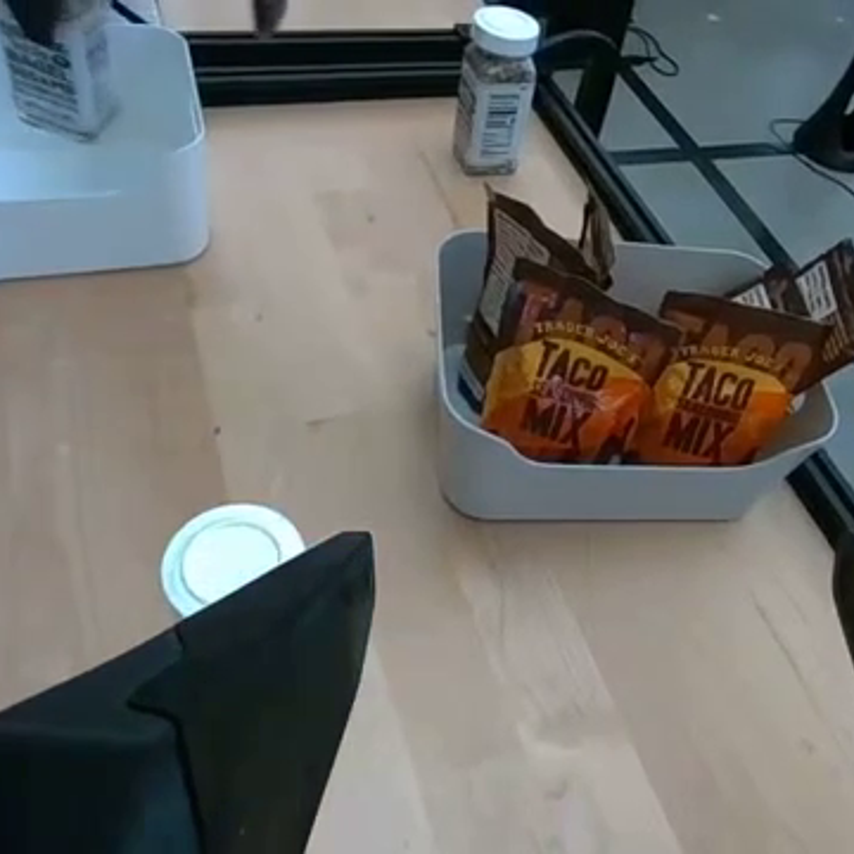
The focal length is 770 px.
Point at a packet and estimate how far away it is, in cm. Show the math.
Pixel: (584, 352)
Endpoints: (503, 342), (642, 410)
Apparent size = √((642 − 503)² + (410 − 342)²) = 155 px
Real size ≈ 7.5 cm
Distance = focal length × real size ÷ apparent size = 770 × 7.5 ÷ 155 = 37.3 cm
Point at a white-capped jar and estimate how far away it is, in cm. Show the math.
Pixel: (494, 93)
Endpoints: (461, 87), (532, 96)
Apparent size = √((532 − 461)² + (96 − 87)²) = 72 px
Real size ≈ 4.9 cm
Distance = focal length × real size ÷ apparent size = 770 × 4.9 ÷ 72 = 52.4 cm
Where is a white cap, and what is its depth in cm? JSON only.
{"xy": [243, 537], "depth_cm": 25.0}
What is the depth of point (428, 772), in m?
0.32
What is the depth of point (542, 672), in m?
0.35
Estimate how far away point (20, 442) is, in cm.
37.2
